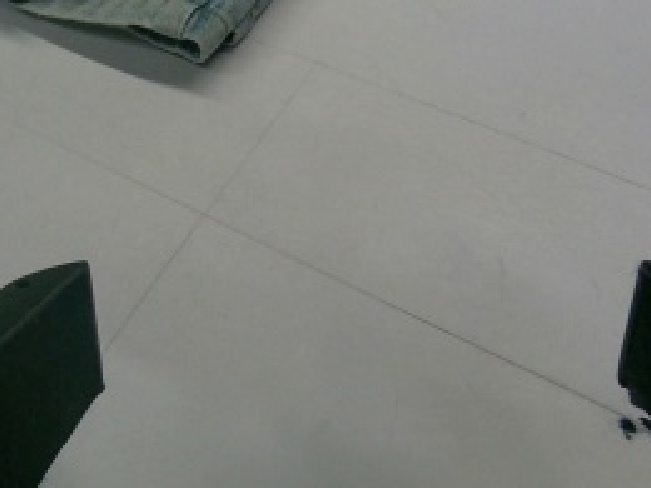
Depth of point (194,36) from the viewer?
8.6 inches.
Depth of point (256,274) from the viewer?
7.7 inches.
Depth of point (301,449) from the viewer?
6.6 inches.
